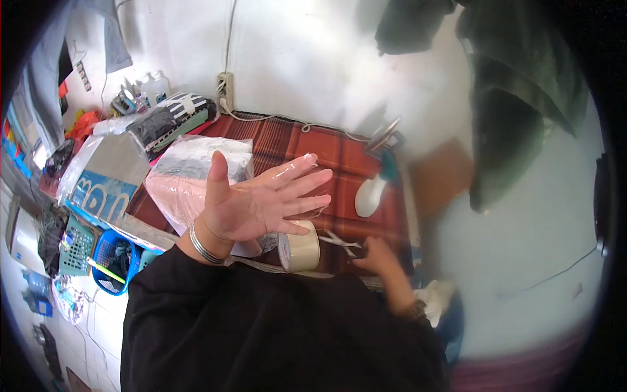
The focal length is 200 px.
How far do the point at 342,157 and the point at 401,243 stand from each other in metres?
0.400

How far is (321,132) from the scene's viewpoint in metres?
0.823

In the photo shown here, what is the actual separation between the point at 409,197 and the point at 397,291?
1.577ft

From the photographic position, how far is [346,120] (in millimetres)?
820

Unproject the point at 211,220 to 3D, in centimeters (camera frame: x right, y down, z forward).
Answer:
(-10.3, 1.9, 21.3)

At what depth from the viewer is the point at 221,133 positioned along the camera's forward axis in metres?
0.749

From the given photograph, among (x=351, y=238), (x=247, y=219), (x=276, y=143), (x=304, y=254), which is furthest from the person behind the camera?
(x=276, y=143)

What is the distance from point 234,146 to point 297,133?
47.6 cm

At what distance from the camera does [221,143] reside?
0.366 metres

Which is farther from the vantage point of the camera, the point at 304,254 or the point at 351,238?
the point at 351,238

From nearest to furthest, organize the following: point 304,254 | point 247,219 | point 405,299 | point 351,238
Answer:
point 247,219 < point 304,254 < point 405,299 < point 351,238

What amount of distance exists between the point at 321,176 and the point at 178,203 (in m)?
0.247

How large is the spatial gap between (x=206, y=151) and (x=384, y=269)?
1.448 feet

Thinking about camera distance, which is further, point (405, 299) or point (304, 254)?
point (405, 299)

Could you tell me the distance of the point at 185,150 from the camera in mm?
338

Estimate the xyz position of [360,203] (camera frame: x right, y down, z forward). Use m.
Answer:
(0.183, -0.005, 0.621)

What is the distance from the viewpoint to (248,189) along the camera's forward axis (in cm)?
21.8

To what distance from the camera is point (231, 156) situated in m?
0.325

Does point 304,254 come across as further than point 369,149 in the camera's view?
No

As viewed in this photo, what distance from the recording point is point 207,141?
1.208 feet

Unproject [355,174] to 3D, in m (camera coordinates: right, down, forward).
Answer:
(0.202, -0.113, 0.738)

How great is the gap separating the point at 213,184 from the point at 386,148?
789mm

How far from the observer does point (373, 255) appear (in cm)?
44.6
